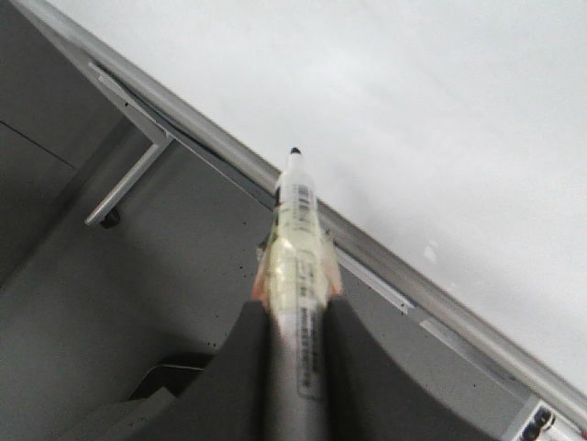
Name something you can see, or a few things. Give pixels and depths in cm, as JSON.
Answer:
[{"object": "black-tipped marker pen", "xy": [298, 231], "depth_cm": 12.9}]

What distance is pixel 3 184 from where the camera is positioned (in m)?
1.09

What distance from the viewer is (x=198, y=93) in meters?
0.31

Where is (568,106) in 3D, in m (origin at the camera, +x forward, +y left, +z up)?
(0.178, -0.106, 0.041)

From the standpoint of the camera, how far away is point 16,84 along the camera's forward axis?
944mm

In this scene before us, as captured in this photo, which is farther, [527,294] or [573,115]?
[527,294]

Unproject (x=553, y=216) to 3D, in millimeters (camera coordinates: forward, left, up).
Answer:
(201, -114, -2)

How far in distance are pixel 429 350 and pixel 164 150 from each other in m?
0.88

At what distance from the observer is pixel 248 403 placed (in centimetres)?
7.1

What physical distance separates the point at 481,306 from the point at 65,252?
125.8 cm

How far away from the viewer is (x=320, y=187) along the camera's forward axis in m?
0.28

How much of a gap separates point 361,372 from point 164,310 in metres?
1.17

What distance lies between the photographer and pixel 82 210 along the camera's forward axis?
1.28 m

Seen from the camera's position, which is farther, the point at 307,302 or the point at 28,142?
the point at 28,142

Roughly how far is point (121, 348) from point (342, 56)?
1134 mm

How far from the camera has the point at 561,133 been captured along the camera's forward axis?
0.18 m

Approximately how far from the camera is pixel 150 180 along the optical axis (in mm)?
1270

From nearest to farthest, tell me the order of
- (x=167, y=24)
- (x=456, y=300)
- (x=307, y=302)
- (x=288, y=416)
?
(x=288, y=416)
(x=307, y=302)
(x=456, y=300)
(x=167, y=24)
